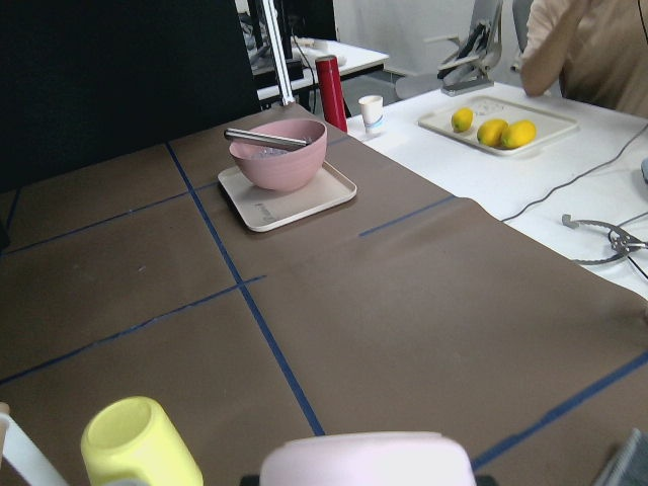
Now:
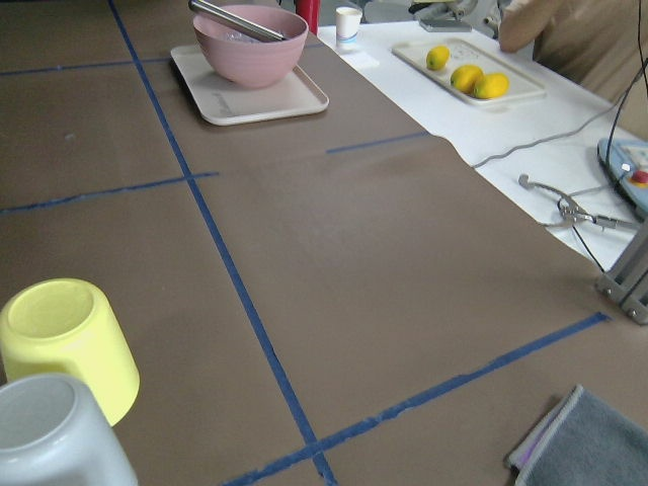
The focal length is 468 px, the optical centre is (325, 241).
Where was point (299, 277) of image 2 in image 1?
[344, 361]
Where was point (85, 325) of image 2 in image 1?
[143, 438]
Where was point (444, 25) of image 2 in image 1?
[467, 86]
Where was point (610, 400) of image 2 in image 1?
out of view
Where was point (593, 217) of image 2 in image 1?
[646, 243]
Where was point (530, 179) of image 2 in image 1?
[572, 218]
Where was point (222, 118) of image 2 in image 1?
[264, 225]
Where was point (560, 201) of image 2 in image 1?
[610, 234]
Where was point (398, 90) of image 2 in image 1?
[428, 159]
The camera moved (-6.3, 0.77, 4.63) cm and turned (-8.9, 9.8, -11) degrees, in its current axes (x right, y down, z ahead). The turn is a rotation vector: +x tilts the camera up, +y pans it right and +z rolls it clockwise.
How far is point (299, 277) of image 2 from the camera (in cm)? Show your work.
In image 1: (344, 361)
Lens distortion: small
Without the rotation = (344, 361) rotated by (8.9, -9.8, 11) degrees = (248, 281)
Shift in x = 248 - 299 = -51 px
Pixels from centre = 248 - 325 = -77 px
Depth = (focal length · move right - pixels from centre · move ahead) / shift = (468 · (-6.3) - (-77) · 4.63) / (-51) = (-2948.4 - (-356.51)) / (-51) = -2591.89 / (-51) = 50.8 cm
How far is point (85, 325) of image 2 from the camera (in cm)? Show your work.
In image 1: (143, 438)
Lens distortion: small
Without the rotation = (143, 438) rotated by (8.9, -9.8, 11) degrees = (25, 324)
Shift in x = 25 - 85 = -60 px
Pixels from centre = 25 - 325 = -300 px
Depth = (focal length · move right - pixels from centre · move ahead) / shift = (468 · (-6.3) - (-300) · 4.63) / (-60) = (-2948.4 - (-1389)) / (-60) = -1559.4 / (-60) = 26.0 cm
